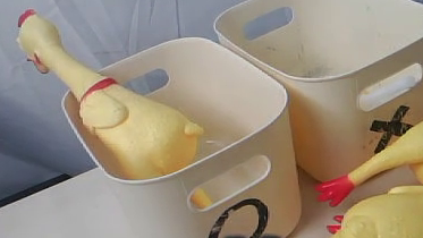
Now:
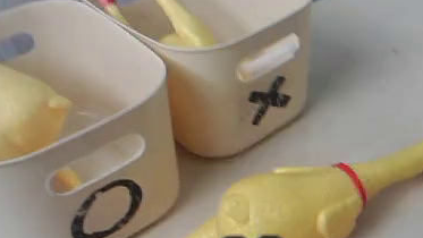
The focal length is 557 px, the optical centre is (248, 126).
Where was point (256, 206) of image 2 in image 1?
[380, 225]
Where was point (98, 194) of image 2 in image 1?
[230, 211]
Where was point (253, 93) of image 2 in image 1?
[375, 122]
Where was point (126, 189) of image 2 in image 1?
[254, 208]
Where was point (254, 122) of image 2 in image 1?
[376, 151]
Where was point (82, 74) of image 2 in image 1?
[209, 104]
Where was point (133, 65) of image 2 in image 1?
[257, 94]
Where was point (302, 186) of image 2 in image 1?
out of view
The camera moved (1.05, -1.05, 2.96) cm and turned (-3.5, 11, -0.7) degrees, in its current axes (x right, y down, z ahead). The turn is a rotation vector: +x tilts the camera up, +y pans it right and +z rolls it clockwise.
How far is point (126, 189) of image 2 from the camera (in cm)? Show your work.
Same point in image 1: (254, 208)
Lens distortion: small
With the camera's turn undone = (254, 208) rotated by (3.5, -11, 0.7) degrees = (145, 174)
Shift in x = 145 - 126 = 19 px
Pixels from centre = 145 - 248 = -103 px
Depth = (focal length × move right - pixels from centre × move ahead) / shift = (557 × 1.05 - (-103) × 2.96) / 19 = (584.85 - (-304.88)) / 19 = 889.73 / 19 = 46.8 cm
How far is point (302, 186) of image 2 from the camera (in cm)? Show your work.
Same point in image 1: out of view, so can't triangulate
Depth by eye ≈ 44.1 cm
